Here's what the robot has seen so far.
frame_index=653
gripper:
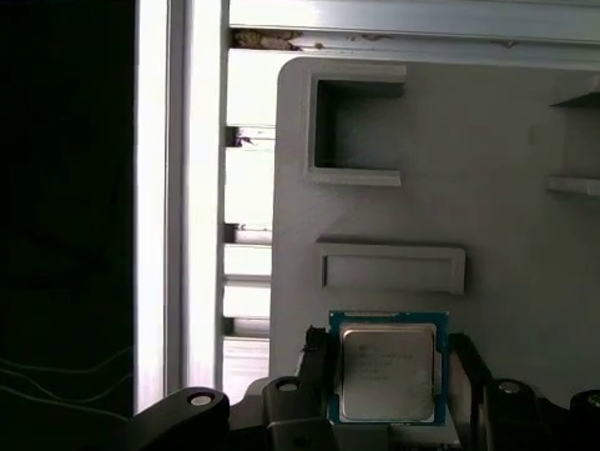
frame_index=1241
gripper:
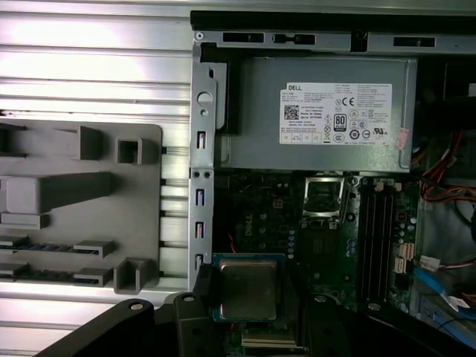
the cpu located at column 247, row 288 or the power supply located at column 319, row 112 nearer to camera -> the cpu
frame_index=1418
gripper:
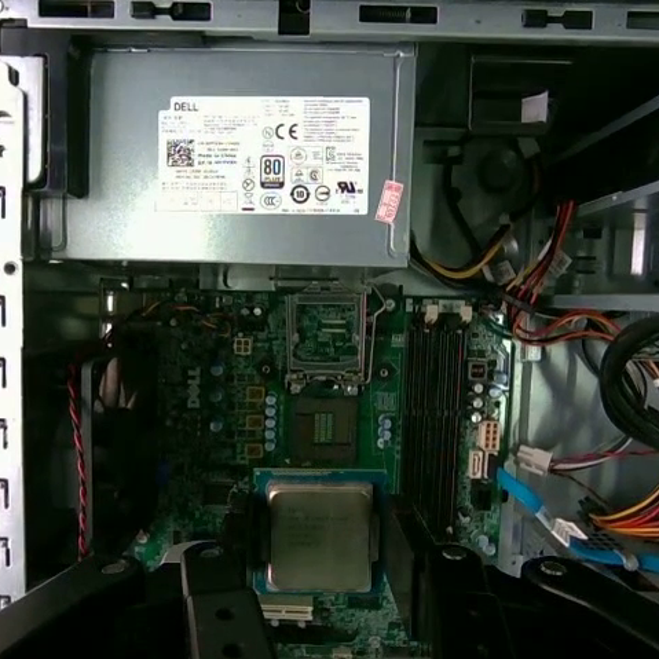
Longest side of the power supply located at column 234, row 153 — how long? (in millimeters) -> 119 mm
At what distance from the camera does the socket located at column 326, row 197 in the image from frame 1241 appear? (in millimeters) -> 350 mm
